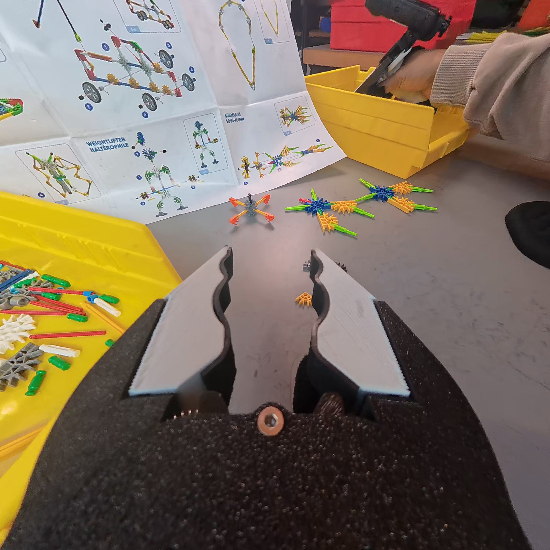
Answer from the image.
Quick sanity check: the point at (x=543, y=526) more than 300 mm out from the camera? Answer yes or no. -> no
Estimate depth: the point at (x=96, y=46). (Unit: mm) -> I'd estimate 248 mm.
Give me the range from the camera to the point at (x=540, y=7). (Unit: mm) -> It's 1953 mm away.
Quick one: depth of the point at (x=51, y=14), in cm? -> That's 22.5 cm.
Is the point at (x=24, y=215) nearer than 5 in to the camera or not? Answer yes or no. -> no
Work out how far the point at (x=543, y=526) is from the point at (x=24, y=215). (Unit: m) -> It comes to 0.402 m.
